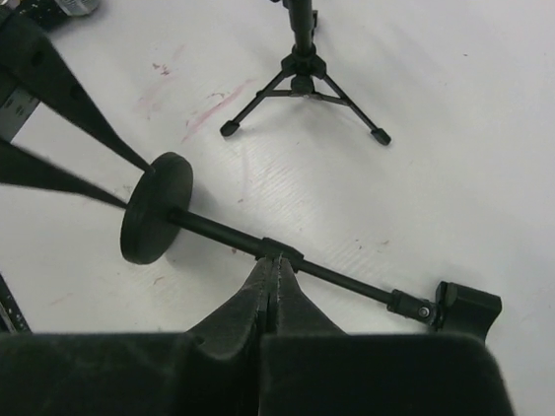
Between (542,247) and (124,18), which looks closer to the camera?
(542,247)

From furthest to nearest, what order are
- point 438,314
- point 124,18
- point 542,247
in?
1. point 124,18
2. point 542,247
3. point 438,314

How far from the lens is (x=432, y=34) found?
43.6 centimetres

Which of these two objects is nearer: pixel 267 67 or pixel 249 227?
pixel 249 227

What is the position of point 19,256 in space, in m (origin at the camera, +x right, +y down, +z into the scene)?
(-0.290, 0.055, 0.439)

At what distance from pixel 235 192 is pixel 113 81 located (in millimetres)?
209

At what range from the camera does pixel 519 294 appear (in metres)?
0.37

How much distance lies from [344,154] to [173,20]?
0.27 metres

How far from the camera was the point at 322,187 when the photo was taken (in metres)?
0.41

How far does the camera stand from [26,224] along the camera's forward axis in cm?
44.7

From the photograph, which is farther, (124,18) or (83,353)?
(124,18)

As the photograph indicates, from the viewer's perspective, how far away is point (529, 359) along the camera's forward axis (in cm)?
35.4

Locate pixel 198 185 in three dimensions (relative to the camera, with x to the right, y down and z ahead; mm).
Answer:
(-87, -24, 431)

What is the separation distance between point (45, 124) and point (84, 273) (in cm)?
19.0

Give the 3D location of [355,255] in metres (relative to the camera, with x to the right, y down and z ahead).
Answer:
(0.080, 0.049, 0.395)

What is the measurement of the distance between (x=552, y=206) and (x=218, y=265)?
13.74 inches

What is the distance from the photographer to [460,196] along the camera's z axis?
39.4 centimetres

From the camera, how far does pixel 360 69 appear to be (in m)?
0.44

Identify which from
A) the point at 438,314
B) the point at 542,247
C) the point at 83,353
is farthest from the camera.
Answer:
the point at 542,247

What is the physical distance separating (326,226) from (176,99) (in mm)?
230

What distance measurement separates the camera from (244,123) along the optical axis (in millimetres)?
441

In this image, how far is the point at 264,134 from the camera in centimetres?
43.5

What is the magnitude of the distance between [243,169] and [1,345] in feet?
1.31
